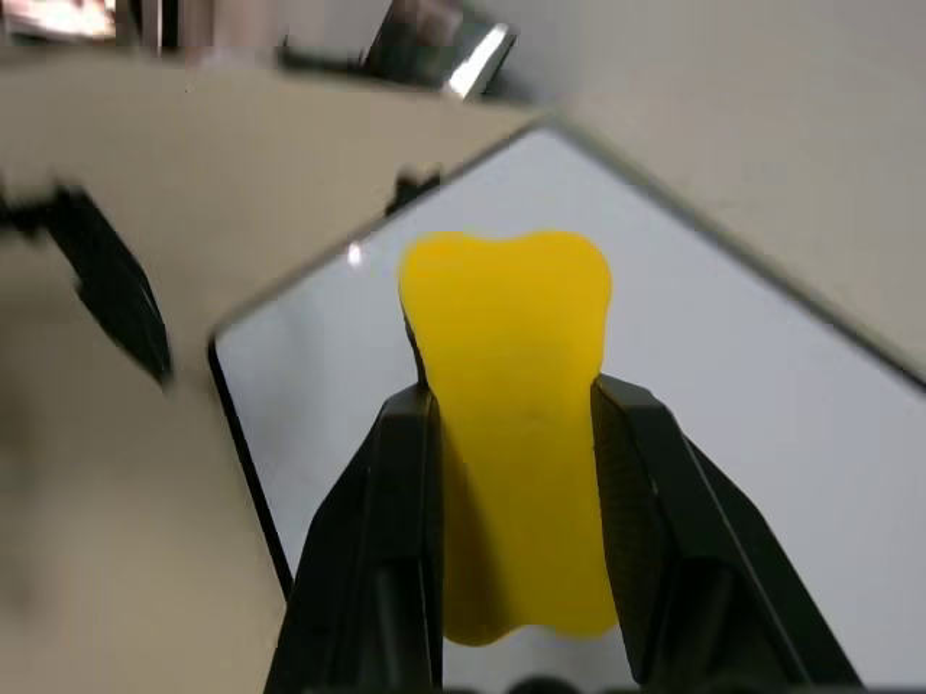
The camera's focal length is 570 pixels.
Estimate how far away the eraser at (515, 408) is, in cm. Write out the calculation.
True size ≈ 6.5 cm
Edge pixels: (502, 239), (532, 624)
Size in the image = √((532 − 502)² + (624 − 239)²) = 386 px
Distance = focal length × true size / size in the image = 570 × 6.5 / 386 = 9.6 cm
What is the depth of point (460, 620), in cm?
9.0
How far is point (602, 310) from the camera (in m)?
0.102
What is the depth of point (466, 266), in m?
0.100
